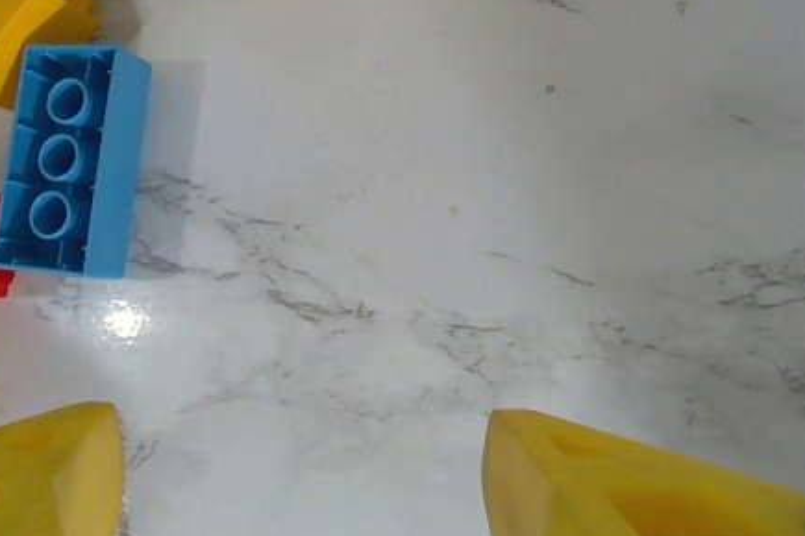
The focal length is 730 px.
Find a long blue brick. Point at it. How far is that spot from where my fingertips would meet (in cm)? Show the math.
Where the fingertips would meet: at (304, 445), depth ≈ 9.3 cm
Long blue brick: at (69, 161), depth ≈ 20.8 cm
Ahead = object depth − fingertip depth = 20.8 − 9.3 = 11.5 cm
Right of the fingertips ≈ -6.6 cm
Down from the fingertips ≈ -3.7 cm
Straight-line distance = √(ahead² + right² + down²) = √(11.5² + (-6.6)² + (-3.7)²) = 13.8 cm
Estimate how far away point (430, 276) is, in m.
0.186
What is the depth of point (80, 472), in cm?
7.8
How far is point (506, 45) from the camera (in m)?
0.191
